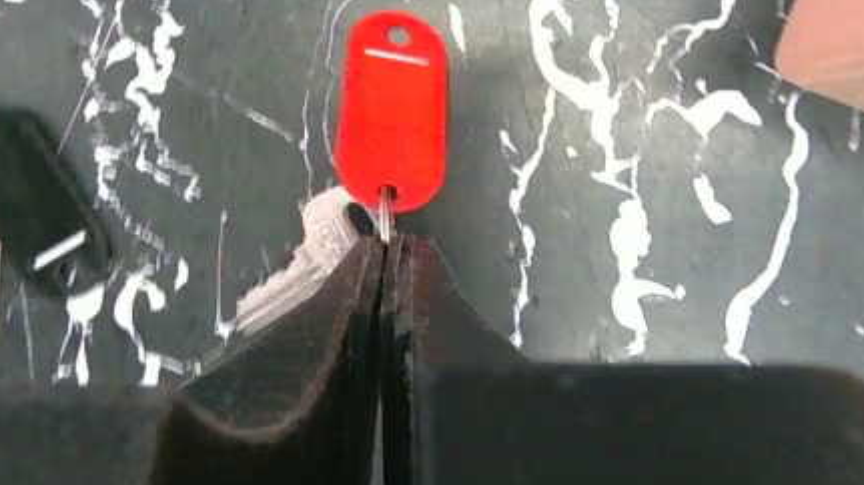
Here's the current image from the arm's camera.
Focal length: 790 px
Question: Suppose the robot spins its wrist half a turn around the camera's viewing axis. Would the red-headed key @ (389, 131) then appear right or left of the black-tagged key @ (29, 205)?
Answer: left

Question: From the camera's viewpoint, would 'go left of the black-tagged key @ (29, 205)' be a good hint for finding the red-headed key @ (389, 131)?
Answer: no

